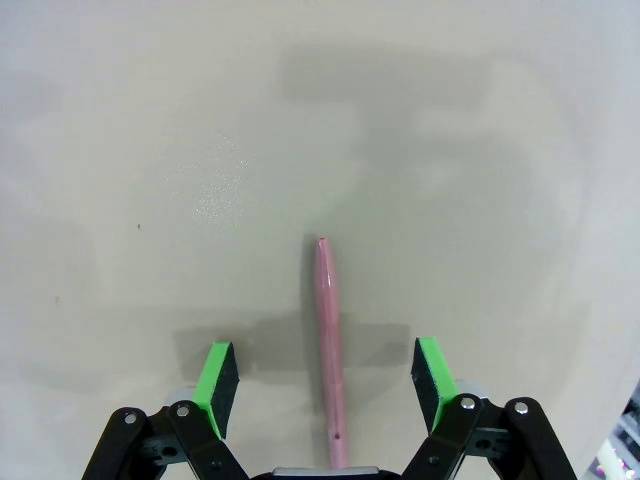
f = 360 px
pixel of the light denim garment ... not in this picture
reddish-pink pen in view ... YES
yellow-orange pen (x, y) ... no yellow-orange pen in view
